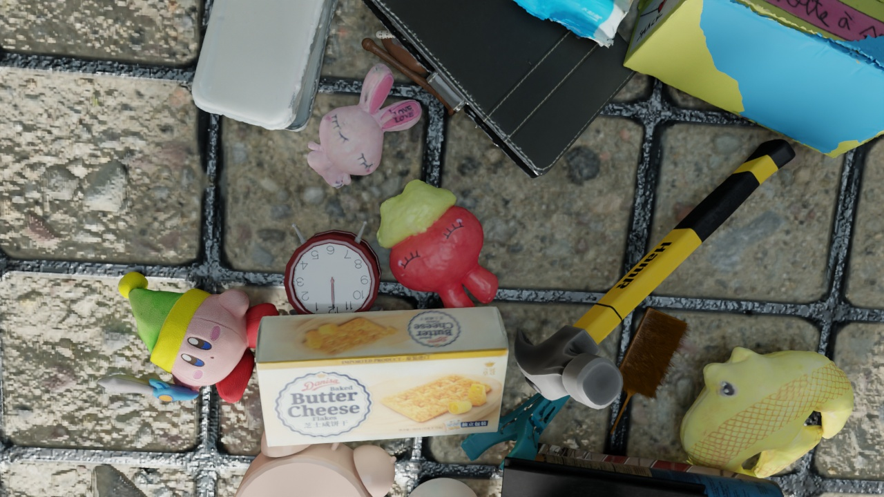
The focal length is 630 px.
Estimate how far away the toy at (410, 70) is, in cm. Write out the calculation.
Edge pixels: (362, 39), (456, 111)
True span across the line of sight: about 10.2 cm
Span in the image = sqrt((456 - 362)^2 + (111 - 39)^2) = 118 px
Depth = focal length * true span / span in the image = 630 * 10.2 / 118 = 54.5 cm
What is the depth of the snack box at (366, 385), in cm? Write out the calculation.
Edge pixels: (256, 372), (507, 361)
True span across the line of sight: about 22.0 cm
Span in the image = sqrt((507 - 256)^2 + (372 - 361)^2) = 251 px
Depth = focal length * true span / span in the image = 630 * 22.0 / 251 = 55.2 cm
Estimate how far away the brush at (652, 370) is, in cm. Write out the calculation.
Edge pixels: (669, 314), (612, 433)
True span across the line of sight: about 12.7 cm
Span in the image = sqrt((669 - 612)^2 + (433 - 314)^2) = 132 px
Depth = focal length * true span / span in the image = 630 * 12.7 / 132 = 60.6 cm
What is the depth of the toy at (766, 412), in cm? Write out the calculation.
Edge pixels: (685, 413), (852, 412)
True span across the line of sight: about 15.9 cm
Span in the image = sqrt((852 - 685)^2 + (413 - 412)^2) = 167 px
Depth = focal length * true span / span in the image = 630 * 15.9 / 167 = 60.0 cm
